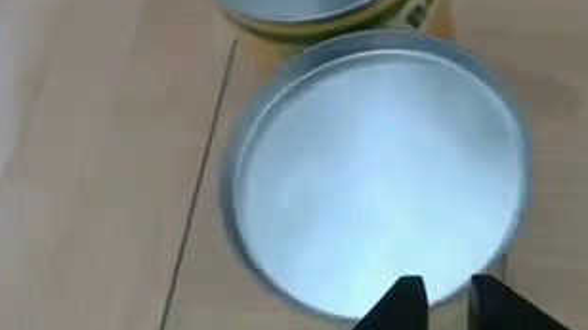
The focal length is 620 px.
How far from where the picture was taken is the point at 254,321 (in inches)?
8.92

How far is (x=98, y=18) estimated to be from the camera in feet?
1.238

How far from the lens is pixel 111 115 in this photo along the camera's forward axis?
0.344 m

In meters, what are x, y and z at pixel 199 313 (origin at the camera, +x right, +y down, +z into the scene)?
(-0.034, 0.055, 0.234)

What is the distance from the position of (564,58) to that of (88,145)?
0.785 ft

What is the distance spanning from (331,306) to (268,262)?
17 millimetres

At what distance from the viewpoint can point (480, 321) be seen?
3.44 inches

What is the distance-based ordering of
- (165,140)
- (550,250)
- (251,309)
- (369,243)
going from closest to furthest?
(369,243)
(550,250)
(251,309)
(165,140)

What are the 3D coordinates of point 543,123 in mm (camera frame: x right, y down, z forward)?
(95, -16, 225)

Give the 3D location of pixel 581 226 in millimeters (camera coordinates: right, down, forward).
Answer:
(101, 21, 205)

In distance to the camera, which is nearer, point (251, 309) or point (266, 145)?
point (266, 145)

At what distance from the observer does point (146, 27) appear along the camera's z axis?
0.364 m

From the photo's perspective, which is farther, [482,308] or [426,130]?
[426,130]

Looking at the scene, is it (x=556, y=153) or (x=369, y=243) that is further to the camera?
(x=556, y=153)

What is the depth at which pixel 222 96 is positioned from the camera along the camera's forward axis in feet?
1.085

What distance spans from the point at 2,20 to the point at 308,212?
335 mm

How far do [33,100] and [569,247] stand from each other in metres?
0.294

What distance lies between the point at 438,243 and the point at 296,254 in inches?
1.13

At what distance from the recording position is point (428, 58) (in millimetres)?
134

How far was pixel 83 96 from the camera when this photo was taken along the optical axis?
35.6 centimetres

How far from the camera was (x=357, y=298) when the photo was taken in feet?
0.385

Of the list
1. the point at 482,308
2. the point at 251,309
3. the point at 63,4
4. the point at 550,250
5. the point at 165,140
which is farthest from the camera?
the point at 63,4

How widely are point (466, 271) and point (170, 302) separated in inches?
6.10
